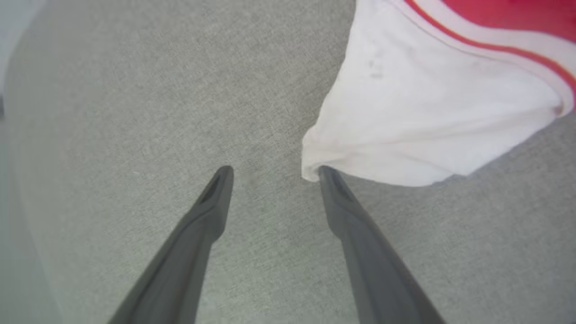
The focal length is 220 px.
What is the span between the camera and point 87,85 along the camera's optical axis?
0.635 feet

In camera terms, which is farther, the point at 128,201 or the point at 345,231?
the point at 128,201

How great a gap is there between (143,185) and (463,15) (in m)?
0.242

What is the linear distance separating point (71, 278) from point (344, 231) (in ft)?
0.891

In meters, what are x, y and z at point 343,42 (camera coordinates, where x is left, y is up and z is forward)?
(-0.035, 0.070, 0.137)

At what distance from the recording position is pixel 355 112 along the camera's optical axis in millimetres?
131

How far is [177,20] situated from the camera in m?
0.169

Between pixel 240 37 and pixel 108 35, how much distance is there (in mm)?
136

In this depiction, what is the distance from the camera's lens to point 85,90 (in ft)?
0.637

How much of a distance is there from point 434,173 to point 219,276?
15.7cm

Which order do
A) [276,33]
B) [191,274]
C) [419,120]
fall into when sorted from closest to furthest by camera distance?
[191,274], [419,120], [276,33]

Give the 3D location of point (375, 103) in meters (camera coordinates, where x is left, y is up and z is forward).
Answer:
(-0.051, 0.030, 0.128)

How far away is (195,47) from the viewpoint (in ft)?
0.535

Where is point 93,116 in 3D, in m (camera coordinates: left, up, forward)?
(0.173, 0.034, 0.189)

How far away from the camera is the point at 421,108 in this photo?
120 mm

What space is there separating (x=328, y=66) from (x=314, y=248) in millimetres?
117

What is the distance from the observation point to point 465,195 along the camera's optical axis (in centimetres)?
12.5

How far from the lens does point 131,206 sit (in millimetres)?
174

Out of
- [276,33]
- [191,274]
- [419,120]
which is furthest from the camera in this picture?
[276,33]

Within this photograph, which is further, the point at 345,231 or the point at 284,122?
the point at 284,122

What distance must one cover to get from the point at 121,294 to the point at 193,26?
228 millimetres

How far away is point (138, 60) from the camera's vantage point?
17.7 cm
